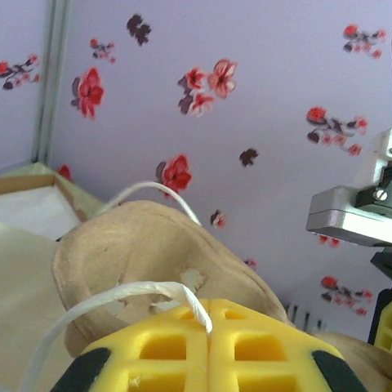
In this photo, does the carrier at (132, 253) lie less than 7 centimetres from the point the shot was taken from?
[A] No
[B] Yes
A
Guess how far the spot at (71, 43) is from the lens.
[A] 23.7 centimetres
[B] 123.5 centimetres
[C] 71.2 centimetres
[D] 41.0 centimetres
C
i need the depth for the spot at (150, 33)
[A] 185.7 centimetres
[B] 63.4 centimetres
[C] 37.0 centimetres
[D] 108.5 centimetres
B
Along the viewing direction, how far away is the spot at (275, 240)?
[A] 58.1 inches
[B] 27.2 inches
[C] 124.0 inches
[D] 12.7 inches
B
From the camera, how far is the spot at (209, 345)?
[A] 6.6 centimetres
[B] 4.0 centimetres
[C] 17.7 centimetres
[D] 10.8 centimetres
A
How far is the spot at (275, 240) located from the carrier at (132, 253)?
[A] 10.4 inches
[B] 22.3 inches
B
